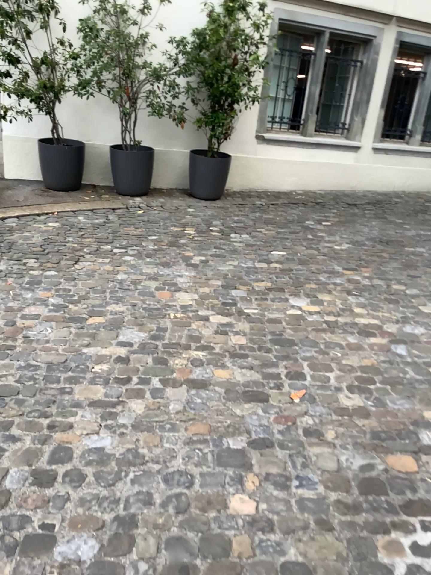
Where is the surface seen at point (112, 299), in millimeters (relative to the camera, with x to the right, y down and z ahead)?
(-655, 112, 3031)

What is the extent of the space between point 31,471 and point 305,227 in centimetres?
390

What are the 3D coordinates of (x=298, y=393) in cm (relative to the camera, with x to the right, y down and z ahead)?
(39, 52, 222)

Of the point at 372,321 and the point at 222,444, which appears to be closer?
the point at 222,444

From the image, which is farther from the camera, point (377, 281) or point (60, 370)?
point (377, 281)

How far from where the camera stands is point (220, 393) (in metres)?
2.18

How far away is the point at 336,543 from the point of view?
148 cm

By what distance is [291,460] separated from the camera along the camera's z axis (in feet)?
5.91

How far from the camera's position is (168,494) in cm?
161

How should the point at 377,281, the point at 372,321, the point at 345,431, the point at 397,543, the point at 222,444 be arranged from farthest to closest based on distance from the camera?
the point at 377,281 > the point at 372,321 > the point at 345,431 > the point at 222,444 > the point at 397,543

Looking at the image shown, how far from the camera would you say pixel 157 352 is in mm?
2465

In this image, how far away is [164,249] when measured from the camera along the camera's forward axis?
13.1 ft

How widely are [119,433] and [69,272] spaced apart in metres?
1.79

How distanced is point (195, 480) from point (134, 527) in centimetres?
27

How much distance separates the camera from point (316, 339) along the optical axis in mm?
2730

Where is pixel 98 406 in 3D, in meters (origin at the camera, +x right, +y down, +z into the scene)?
(-0.49, 0.53, 2.02)

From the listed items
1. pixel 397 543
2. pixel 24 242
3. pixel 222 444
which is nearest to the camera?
pixel 397 543

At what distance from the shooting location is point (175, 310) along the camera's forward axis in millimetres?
2941

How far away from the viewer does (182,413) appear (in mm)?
2018

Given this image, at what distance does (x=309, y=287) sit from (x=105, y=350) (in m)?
1.63

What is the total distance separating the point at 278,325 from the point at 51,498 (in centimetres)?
164

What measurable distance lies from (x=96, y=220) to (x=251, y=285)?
81.1 inches

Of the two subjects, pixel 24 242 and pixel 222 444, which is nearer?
pixel 222 444
